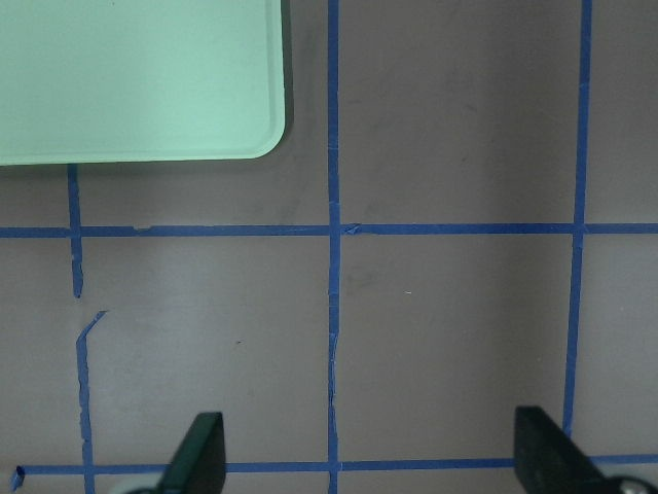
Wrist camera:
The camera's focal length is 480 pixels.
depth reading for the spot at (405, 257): 46.2 centimeters.
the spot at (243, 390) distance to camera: 47.2 centimeters.
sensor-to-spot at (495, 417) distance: 48.4 centimeters.
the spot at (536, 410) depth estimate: 14.2 centimeters.
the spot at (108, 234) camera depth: 45.1 centimeters.
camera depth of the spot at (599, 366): 48.2 centimeters.
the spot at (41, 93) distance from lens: 43.1 centimeters.
